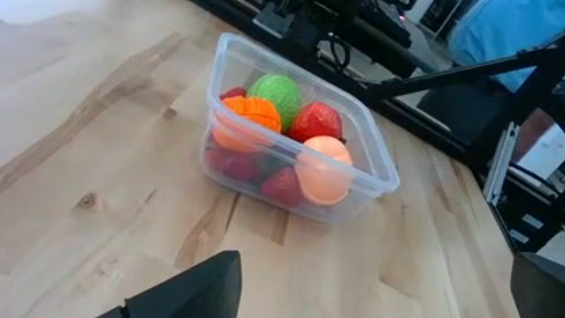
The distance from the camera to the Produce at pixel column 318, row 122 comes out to 40.3 centimeters.
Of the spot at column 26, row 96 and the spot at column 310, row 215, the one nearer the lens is the spot at column 26, row 96.
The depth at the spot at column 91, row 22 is 40.7 centimeters.
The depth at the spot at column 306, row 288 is 28.0 centimeters.
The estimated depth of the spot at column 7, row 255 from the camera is 21.3 centimeters.
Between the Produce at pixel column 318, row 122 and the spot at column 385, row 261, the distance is 14.0 centimeters.
